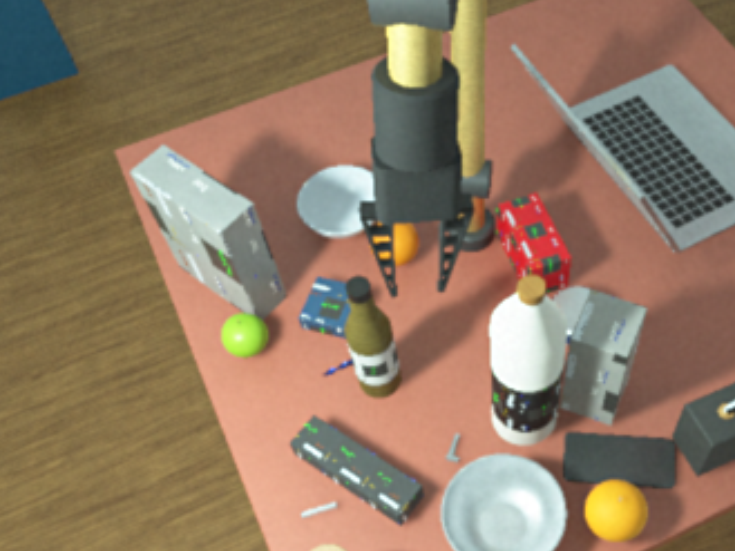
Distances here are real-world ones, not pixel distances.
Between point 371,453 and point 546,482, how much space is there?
22.8 centimetres

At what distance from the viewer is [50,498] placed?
2098 millimetres

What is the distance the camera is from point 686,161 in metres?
1.393

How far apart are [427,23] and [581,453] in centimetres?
66.3

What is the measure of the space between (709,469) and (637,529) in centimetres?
14.6

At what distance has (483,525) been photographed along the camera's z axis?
3.610ft

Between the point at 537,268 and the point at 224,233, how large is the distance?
42.5 cm

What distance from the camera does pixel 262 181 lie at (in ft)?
4.885

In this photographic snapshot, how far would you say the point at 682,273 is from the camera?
1.287 m

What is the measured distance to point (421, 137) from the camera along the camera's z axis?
29.04 inches

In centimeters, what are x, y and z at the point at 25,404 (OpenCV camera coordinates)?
(-82.7, 32.0, 225.4)

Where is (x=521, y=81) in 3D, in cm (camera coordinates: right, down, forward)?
(26.8, -33.5, 155.4)

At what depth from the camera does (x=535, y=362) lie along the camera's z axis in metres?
0.980

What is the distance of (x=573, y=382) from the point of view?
43.93 inches
